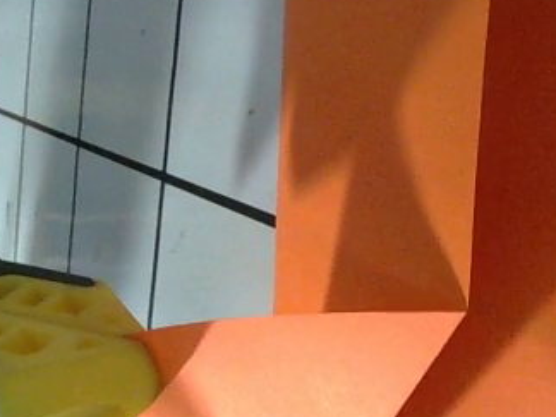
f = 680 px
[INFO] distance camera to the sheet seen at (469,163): 5.0 in
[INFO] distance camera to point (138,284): 11.5 in
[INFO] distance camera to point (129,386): 6.5 in
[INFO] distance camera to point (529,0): 5.2 in
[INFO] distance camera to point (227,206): 9.1 in
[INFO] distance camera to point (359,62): 6.3 in
